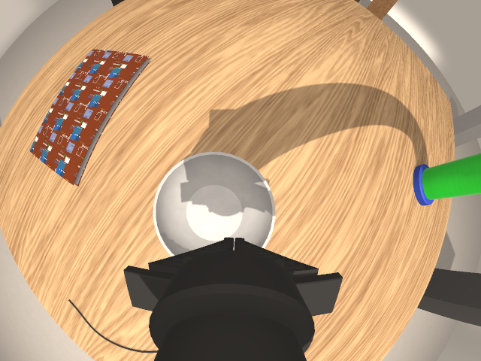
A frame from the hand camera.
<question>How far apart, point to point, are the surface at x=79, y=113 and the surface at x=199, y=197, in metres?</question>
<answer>~0.237 m</answer>
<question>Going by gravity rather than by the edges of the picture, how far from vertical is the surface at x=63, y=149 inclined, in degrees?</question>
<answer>~90°</answer>
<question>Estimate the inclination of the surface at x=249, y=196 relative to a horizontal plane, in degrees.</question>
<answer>~46°</answer>
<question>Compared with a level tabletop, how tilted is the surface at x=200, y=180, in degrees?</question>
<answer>~41°</answer>
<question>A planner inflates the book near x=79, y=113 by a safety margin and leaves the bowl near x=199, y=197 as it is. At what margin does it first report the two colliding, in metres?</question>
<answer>~0.139 m</answer>
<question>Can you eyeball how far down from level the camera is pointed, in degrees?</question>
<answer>~78°</answer>
